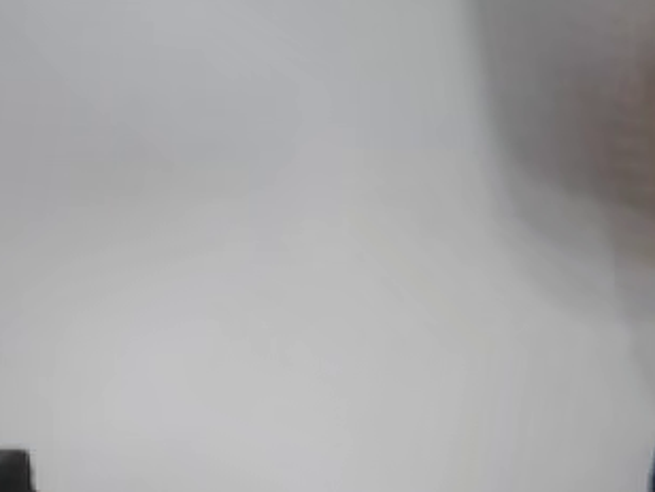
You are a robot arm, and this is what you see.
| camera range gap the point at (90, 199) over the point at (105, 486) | 6.1 centimetres |
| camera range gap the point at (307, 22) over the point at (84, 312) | 7.8 centimetres |
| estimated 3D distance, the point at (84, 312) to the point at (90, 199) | 5.0 centimetres |
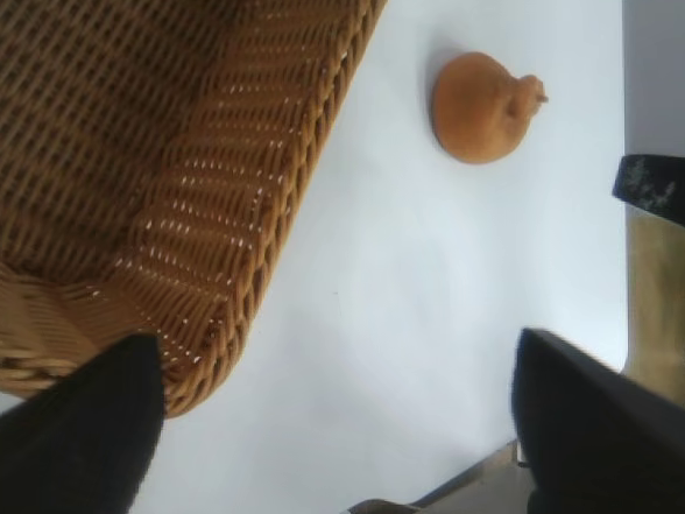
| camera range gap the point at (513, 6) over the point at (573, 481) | 42.9 centimetres |
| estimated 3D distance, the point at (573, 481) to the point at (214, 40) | 27.7 centimetres |
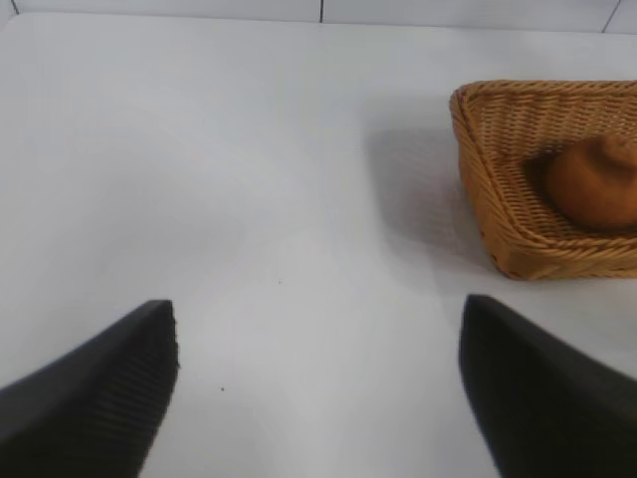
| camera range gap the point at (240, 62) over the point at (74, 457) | 55.1 centimetres |
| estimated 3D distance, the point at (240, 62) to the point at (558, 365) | 60.1 centimetres |
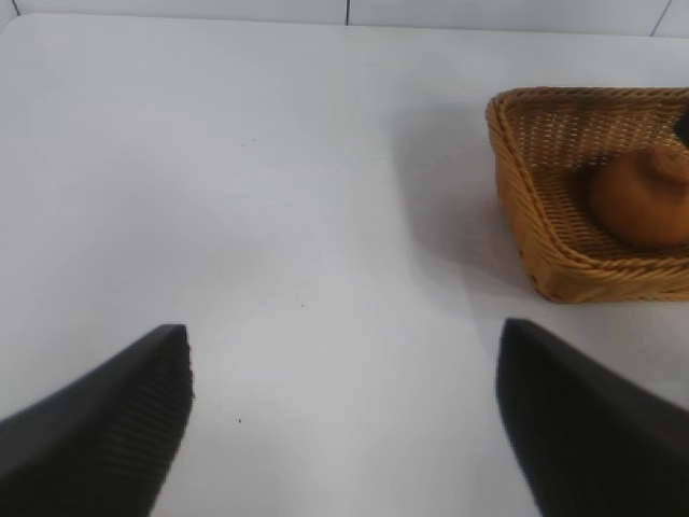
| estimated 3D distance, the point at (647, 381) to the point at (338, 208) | 27.8 centimetres |
